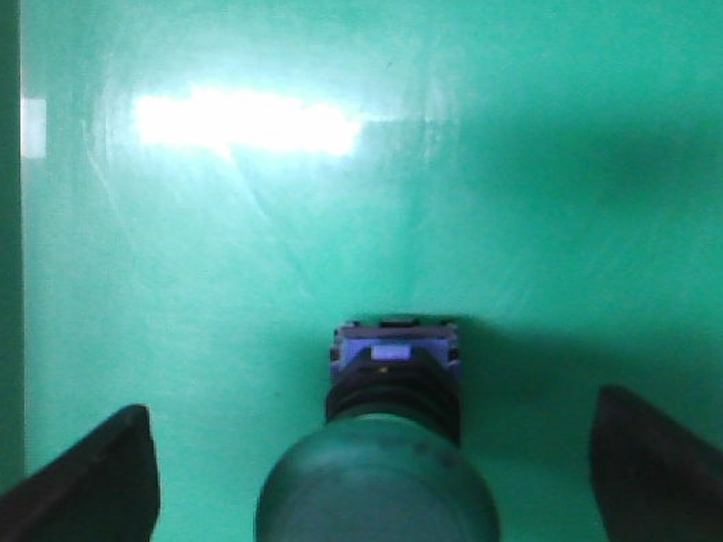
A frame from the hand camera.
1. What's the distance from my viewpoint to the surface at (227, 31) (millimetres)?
~173 millimetres
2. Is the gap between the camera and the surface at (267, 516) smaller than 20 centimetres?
Yes
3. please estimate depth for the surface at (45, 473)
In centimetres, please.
~9.0 centimetres
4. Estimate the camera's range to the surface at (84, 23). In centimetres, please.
~17.6 centimetres
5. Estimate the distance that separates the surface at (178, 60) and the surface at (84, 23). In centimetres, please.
~2.6 centimetres
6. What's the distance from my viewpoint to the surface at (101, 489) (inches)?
~3.7 inches
